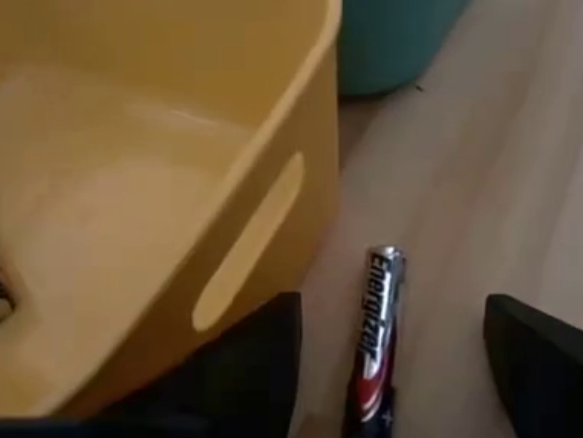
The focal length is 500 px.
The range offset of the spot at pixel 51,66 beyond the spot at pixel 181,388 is 11.0 cm.
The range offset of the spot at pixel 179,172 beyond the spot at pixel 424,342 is 3.8 cm.
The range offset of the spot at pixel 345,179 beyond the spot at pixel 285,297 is 3.1 cm.
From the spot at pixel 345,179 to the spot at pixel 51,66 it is 11.1 cm.
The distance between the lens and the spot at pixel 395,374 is 10.5 cm.
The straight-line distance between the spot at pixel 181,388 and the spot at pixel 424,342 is 6.0 cm.
